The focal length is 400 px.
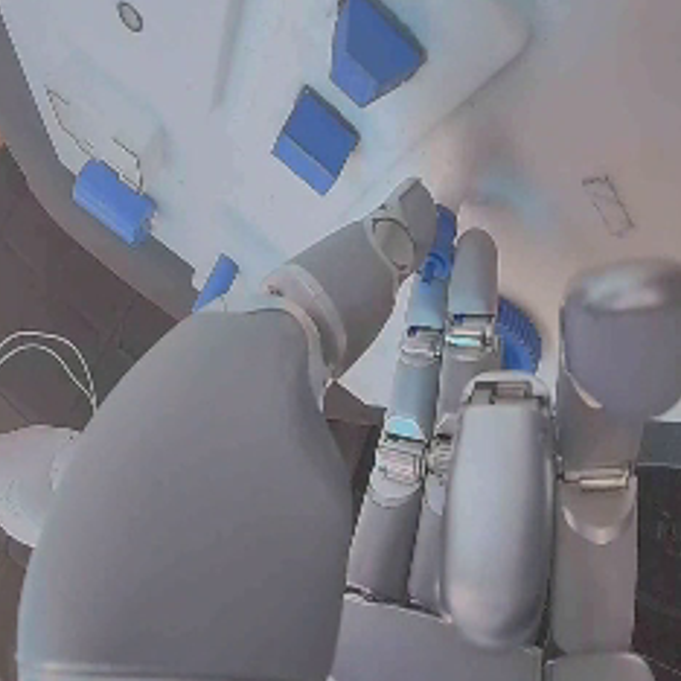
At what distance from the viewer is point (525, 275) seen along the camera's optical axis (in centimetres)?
14.8

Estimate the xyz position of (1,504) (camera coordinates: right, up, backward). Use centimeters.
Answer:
(-38.5, -14.3, -32.8)

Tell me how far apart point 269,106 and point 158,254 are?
334 mm

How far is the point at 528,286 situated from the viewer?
0.152 m

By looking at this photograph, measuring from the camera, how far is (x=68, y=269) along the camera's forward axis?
40.31 inches

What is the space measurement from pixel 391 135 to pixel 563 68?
54 mm

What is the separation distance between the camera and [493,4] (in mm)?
73

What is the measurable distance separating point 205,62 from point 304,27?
48mm

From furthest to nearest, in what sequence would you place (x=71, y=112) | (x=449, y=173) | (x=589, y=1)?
(x=71, y=112) > (x=449, y=173) > (x=589, y=1)

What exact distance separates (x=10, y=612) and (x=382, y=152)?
147.1cm

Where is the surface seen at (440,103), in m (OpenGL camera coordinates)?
(0.027, 0.052, -0.099)

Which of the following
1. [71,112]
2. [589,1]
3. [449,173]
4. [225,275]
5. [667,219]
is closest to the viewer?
[589,1]

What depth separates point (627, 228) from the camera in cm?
10.2

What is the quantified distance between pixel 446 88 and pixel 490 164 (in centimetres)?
3.0

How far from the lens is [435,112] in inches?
4.02

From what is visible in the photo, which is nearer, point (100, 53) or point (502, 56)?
point (502, 56)

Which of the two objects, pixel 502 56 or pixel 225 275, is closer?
pixel 502 56

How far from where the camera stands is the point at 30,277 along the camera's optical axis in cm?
98.3

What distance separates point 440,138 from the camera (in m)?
0.117

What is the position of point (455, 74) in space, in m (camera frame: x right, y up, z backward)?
(0.029, 0.054, -0.090)

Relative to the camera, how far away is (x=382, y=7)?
0.275 feet

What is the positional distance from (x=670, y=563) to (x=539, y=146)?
69.3 cm
